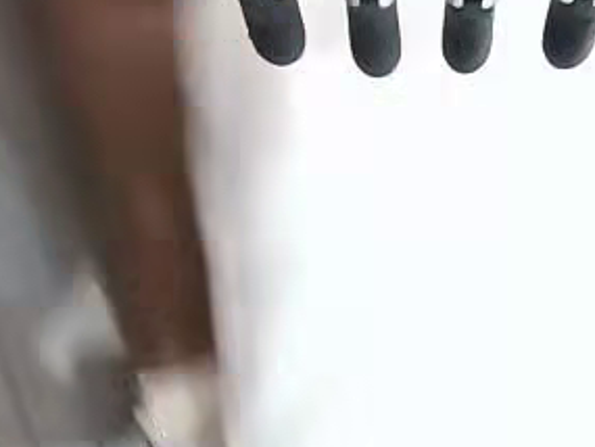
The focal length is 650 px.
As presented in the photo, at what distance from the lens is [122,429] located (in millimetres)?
609

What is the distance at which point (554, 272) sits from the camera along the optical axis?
289 millimetres

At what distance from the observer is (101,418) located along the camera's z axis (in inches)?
23.66

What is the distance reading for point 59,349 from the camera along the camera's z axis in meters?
0.581
